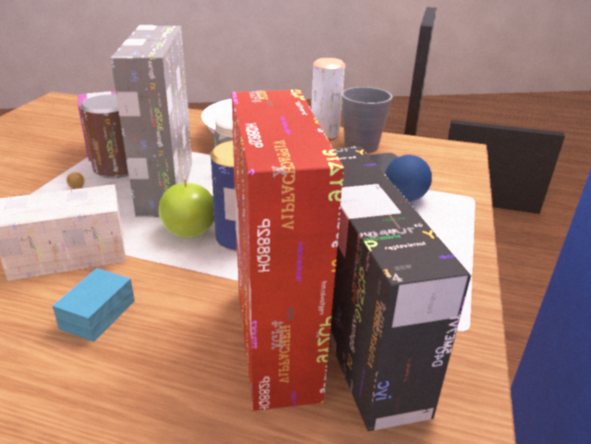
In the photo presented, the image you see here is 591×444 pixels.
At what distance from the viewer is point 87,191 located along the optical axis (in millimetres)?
607

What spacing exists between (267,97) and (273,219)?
5.59 inches

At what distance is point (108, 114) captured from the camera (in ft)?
2.410

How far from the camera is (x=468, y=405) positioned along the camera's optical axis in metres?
0.456

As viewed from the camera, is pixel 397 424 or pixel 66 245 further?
pixel 66 245

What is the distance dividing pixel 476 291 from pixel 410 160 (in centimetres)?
21.4

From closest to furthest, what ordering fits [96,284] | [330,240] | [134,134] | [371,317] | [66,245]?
[330,240] < [371,317] < [96,284] < [66,245] < [134,134]

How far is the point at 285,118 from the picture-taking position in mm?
399

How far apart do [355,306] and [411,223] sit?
8.0 centimetres

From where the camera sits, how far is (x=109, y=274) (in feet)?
1.785

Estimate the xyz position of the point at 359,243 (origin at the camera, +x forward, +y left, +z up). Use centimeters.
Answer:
(39.9, -4.9, -1.7)

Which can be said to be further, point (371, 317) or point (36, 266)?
point (36, 266)

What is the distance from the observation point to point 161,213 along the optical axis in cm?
63.3

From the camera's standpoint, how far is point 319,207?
344 millimetres

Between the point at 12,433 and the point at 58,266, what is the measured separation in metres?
0.213

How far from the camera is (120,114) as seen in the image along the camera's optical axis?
62.0cm

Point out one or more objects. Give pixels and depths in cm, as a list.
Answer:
- ball (410, 176): 71.1 cm
- box (391, 299): 35.4 cm

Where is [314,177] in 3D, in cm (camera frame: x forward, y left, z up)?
(33.1, -1.2, 2.8)
